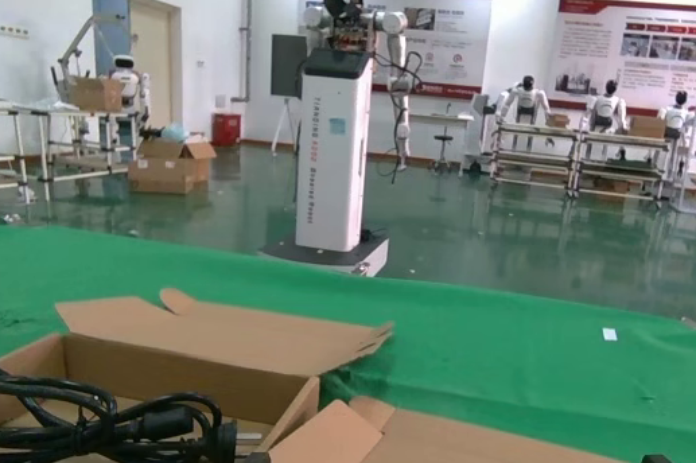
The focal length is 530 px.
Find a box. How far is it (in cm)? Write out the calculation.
Location: (166, 167)
Endpoints: (130, 164), (209, 169)
Apparent size = √((209 - 130)² + (169 - 164)²) = 79 px
Real size ≈ 71.1 cm
Distance from the camera = focal length · real size / apparent size = 530 · 71.1 / 79 = 477.0 cm
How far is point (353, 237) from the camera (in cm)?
272.1
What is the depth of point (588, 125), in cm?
598.4
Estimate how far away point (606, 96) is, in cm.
602.6
